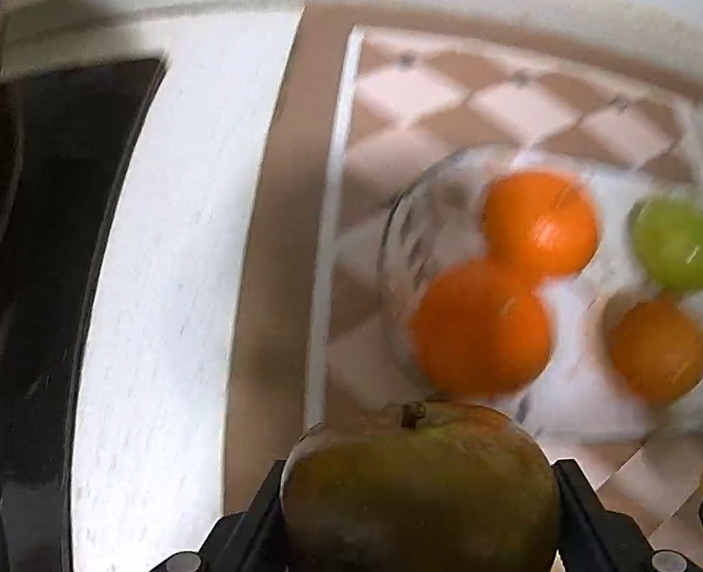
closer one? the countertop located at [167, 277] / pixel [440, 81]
The countertop located at [167, 277] is the nearer one.
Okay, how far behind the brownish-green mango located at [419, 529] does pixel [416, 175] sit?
Estimated 21.3 cm.
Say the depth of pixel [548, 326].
It's about 20.2 cm away.
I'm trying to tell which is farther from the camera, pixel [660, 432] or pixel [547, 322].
Pixel [660, 432], it's more distant.
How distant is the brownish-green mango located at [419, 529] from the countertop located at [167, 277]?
About 22.4 cm apart.
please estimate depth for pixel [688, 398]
Around 22.7 cm.
